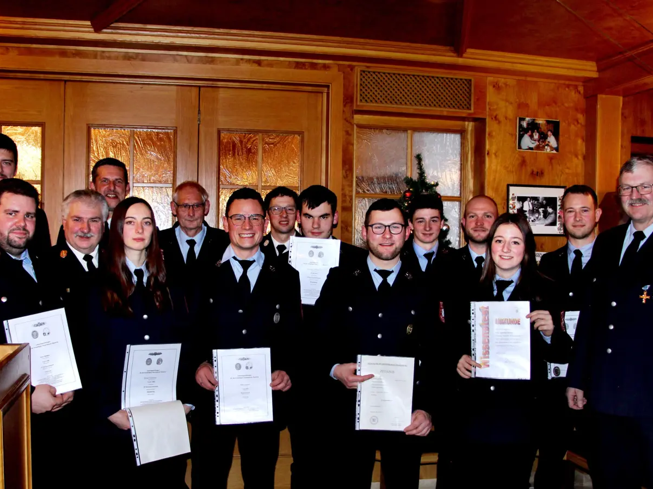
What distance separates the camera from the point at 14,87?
4.46 meters

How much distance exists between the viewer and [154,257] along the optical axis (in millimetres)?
2471

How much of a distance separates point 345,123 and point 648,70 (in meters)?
2.72

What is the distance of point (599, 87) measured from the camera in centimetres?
556

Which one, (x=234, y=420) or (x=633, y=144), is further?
(x=633, y=144)

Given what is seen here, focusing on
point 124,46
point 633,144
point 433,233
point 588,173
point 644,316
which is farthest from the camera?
point 633,144

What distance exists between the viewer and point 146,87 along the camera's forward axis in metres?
4.66

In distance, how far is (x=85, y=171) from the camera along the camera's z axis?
458 centimetres

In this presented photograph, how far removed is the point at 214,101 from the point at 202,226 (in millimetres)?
1663

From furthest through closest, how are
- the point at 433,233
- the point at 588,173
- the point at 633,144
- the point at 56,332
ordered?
the point at 633,144 > the point at 588,173 > the point at 433,233 > the point at 56,332

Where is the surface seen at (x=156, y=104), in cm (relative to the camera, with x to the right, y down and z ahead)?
(-147, -121, 469)

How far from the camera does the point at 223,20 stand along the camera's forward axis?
4.33 m

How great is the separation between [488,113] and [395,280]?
3339mm

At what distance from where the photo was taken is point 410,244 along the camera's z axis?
11.1 ft

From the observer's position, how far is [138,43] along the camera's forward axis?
4453mm

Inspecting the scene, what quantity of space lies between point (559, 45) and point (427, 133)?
1.33 meters

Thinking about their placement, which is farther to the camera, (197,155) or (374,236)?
(197,155)

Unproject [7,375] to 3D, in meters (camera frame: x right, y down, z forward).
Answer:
(-0.71, 0.29, 1.18)

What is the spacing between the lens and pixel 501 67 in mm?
5174

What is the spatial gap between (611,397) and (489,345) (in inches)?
21.8

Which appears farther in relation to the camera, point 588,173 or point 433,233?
point 588,173

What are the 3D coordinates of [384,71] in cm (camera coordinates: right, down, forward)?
(53, -158, 508)

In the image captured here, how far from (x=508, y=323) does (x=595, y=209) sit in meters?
1.37
